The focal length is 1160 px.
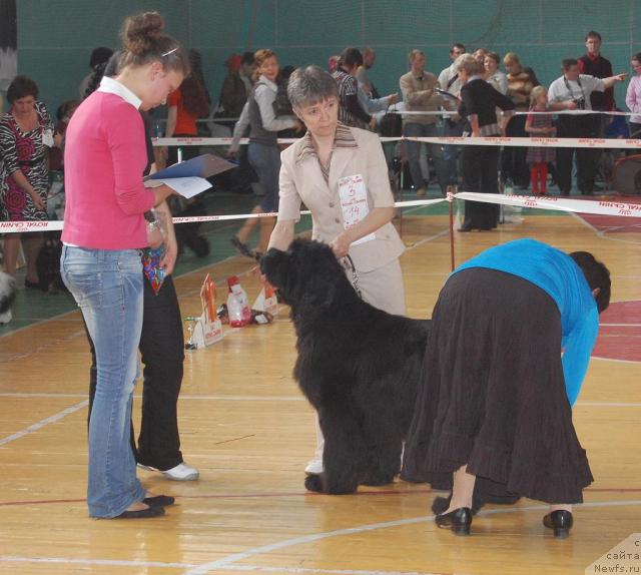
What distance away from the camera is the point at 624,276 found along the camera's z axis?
954 centimetres

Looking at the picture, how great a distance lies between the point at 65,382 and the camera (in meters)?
6.44

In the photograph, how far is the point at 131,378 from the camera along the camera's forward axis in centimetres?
404

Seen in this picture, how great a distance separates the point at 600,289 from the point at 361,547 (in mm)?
1170

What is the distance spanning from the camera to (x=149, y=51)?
3.80 metres

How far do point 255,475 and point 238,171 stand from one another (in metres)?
11.1

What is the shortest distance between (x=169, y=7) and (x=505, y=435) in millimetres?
15945

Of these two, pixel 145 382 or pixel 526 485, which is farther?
pixel 145 382

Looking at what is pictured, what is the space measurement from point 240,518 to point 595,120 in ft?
41.9

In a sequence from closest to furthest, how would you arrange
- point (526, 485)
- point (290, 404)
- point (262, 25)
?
point (526, 485) → point (290, 404) → point (262, 25)

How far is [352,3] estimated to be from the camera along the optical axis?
63.2 feet

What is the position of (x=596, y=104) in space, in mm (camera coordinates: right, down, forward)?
(3799, -2516, 16016)

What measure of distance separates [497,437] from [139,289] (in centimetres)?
130

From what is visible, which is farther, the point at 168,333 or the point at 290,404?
the point at 290,404

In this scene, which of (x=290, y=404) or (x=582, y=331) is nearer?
(x=582, y=331)

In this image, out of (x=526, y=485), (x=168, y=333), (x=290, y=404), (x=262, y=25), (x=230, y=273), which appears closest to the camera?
(x=526, y=485)

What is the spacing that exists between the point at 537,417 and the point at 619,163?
1183 centimetres

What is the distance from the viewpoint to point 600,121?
1597 centimetres

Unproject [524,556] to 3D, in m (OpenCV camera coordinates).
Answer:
(0.65, 0.86, 3.72)

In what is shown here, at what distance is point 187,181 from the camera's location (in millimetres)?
4047

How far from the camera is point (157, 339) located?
439 centimetres

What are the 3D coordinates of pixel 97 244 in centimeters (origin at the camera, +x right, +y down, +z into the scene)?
(-73, -14, 380)

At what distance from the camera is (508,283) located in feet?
12.1
